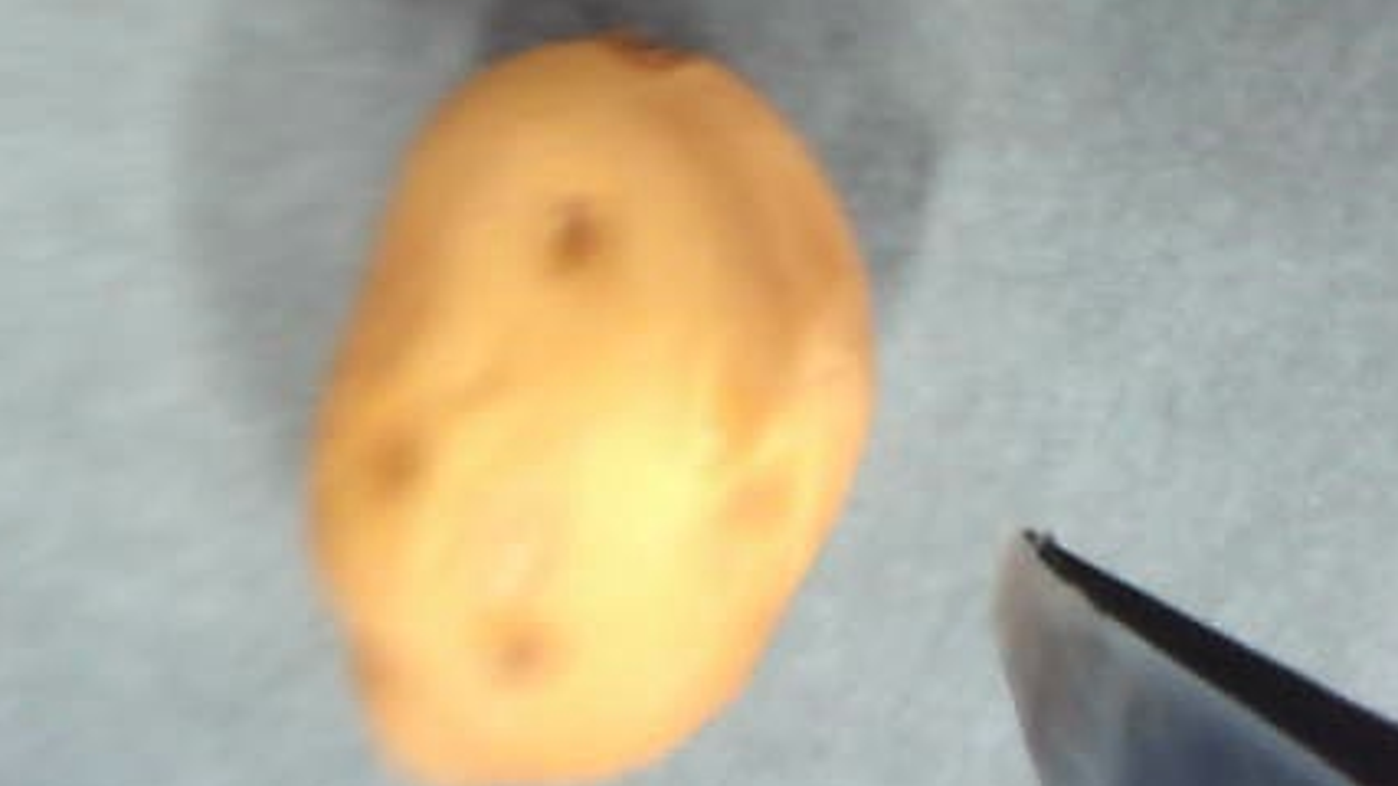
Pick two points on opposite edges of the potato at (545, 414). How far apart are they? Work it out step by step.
Actual size ≈ 6.3 cm
Endpoints: (343, 345), (836, 514)
Size in pixels = √((836 − 343)² + (514 − 345)²) = 521 px
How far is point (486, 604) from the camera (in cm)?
16.8
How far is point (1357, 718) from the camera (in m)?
0.098
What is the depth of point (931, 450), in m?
0.219
